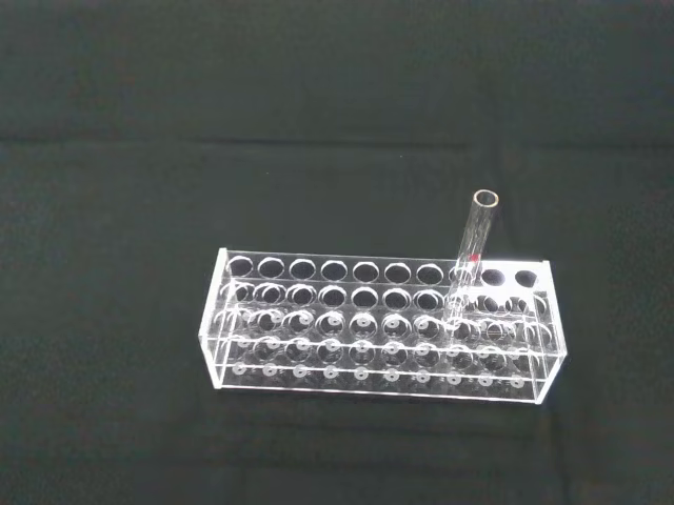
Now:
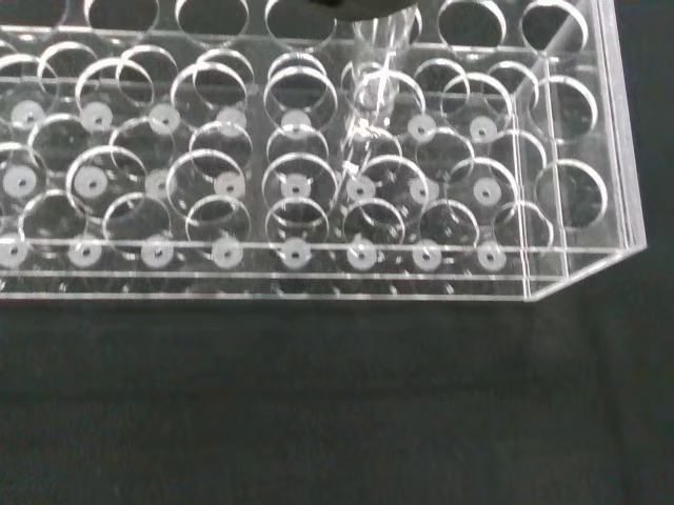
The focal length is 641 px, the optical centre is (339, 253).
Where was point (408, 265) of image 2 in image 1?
[476, 384]
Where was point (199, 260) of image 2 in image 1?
[379, 378]
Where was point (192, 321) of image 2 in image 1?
[374, 404]
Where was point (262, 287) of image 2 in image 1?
[407, 391]
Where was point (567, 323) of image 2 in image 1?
[557, 414]
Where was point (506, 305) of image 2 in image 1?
[526, 406]
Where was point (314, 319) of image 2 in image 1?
[430, 406]
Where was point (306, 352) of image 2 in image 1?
[427, 421]
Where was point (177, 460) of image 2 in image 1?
[370, 464]
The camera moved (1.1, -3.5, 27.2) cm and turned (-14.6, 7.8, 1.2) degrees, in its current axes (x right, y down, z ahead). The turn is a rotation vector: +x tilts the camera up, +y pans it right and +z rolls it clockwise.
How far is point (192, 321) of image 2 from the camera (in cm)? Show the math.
In image 1: (374, 404)
Lens distortion: small
Corrected for the turn = (374, 404) rotated by (14.6, -7.8, -1.2) degrees = (288, 238)
Disparity in x = 288 - 192 = 96 px
Pixels from centre = 288 - 339 = -51 px
Depth = (focal length * move right - pixels from centre * move ahead) / disparity = (641 * 1.1 - (-51) * 27.2) / 96 = (705.1 - (-1387.2)) / 96 = 2092.3 / 96 = 21.8 cm
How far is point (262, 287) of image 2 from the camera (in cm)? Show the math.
In image 1: (407, 391)
Lens distortion: small
Corrected for the turn = (407, 391) rotated by (14.6, -7.8, -1.2) degrees = (320, 225)
Disparity in y = 225 - 287 = -62 px
Pixels from centre = 225 - 253 = -28 px
Depth = (focal length * move down - pixels from centre * move ahead) / disparity = (641 * (-3.5) - (-28) * 27.2) / (-62) = (-2243.5 - (-761.6)) / (-62) = -1481.9 / (-62) = 23.9 cm
